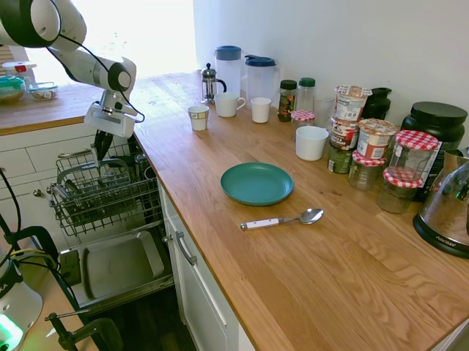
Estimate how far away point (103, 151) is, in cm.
96.8
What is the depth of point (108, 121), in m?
0.949
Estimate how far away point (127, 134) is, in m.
0.930
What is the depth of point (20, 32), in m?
0.462
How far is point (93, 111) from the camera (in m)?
0.988
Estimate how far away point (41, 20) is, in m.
0.468
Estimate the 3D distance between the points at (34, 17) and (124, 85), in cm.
44.1
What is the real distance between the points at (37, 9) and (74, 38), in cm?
19.1
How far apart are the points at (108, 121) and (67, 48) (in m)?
0.313
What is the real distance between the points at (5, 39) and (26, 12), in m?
0.075
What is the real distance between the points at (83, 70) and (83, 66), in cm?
1.3
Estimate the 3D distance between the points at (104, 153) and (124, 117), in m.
0.159
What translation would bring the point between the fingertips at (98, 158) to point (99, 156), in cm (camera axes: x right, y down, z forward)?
1.0, -0.7, -1.6
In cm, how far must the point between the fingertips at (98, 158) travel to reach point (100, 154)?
2.4
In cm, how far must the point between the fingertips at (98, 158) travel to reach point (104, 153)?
2.7
